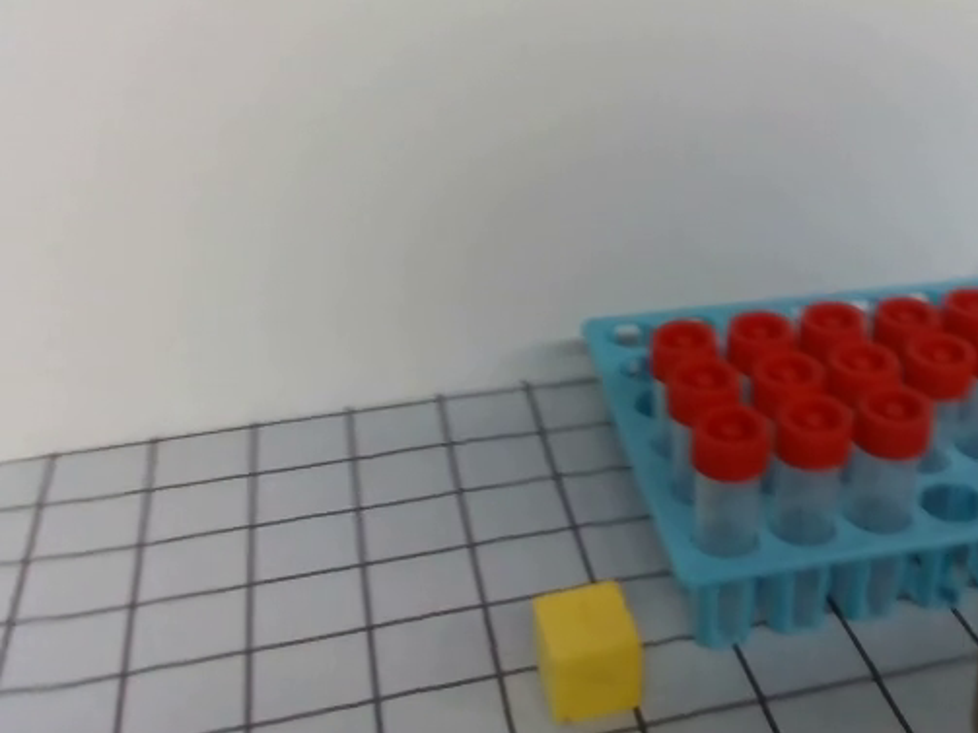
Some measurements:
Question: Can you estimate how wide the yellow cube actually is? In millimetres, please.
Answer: 43

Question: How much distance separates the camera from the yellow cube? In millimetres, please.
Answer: 460

